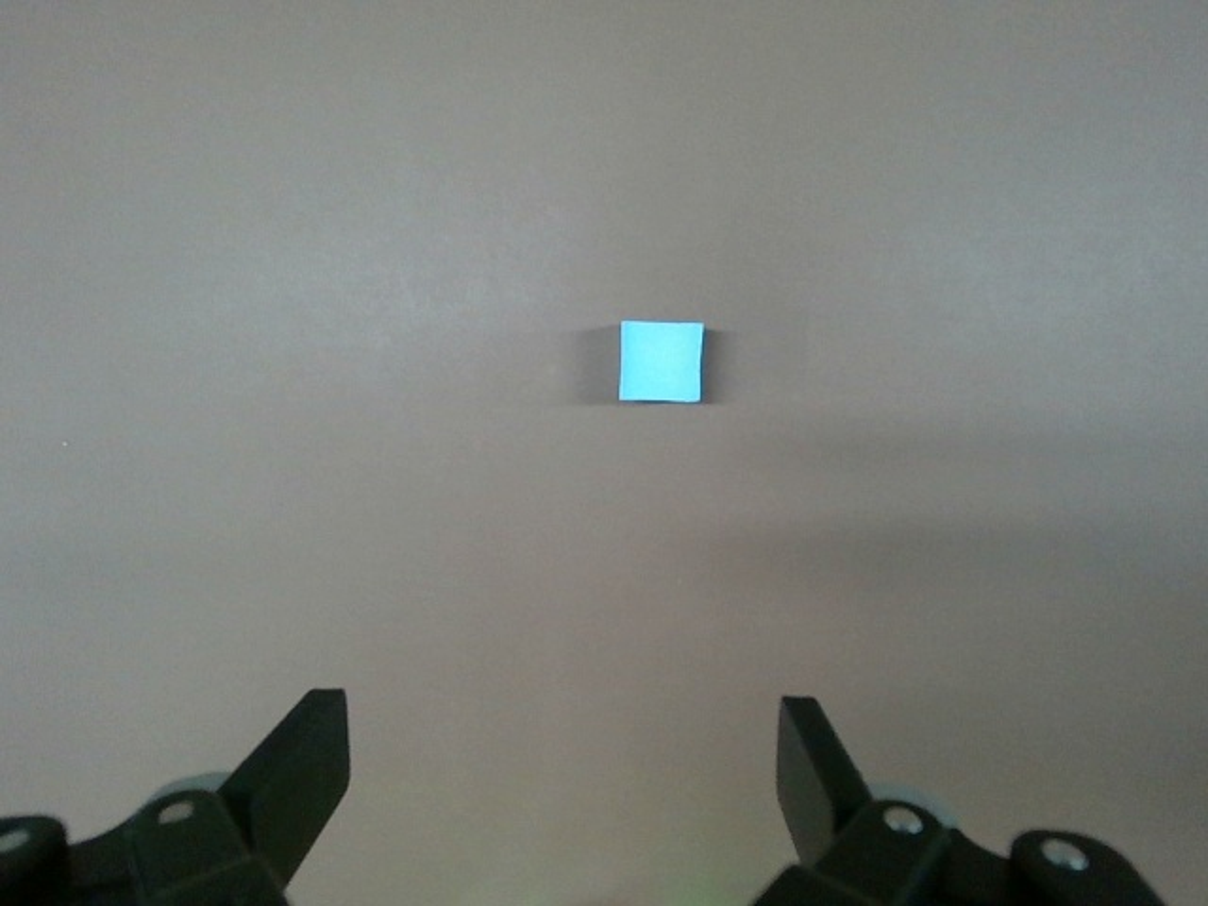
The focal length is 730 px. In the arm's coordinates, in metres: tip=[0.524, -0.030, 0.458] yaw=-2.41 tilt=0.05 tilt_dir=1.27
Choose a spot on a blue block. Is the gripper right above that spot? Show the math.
Blue block: pixel (661, 350)
Going straight down, the gripper lands at: (620, 473)
Offset right in the picture ≈ 0.034 m
Offset up in the picture ≈ 0.101 m
Picture right, in the arm's axes = (cos(yaw), sin(yaw)) = (cos(-2.41), sin(-2.41)) = (-0.744, -0.668)
Picture up, in the arm's axes = (-sin(yaw), cos(yaw)) = (0.668, -0.744)
Move = offset right * picture right + offset up * picture up = 0.034 * (-0.744, -0.668) + 0.101 * (0.668, -0.744) = (0.042, -0.098) m
Goal = tip + move = (0.524, -0.030) + (0.042, -0.098) = (0.566, -0.128) m
Distance to move = sqrt(0.042^2 + (-0.098)^2) = 0.107 m
Lined up (within 0.02 m)? 0.107 >= 0.02, so no
